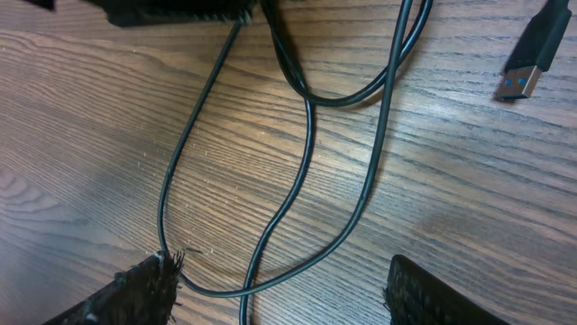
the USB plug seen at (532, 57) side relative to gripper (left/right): right
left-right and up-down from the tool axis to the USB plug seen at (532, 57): right 10.1 cm, then up 6.0 cm
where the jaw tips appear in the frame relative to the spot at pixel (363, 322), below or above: above
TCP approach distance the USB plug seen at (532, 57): 5.5 cm
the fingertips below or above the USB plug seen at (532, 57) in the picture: below
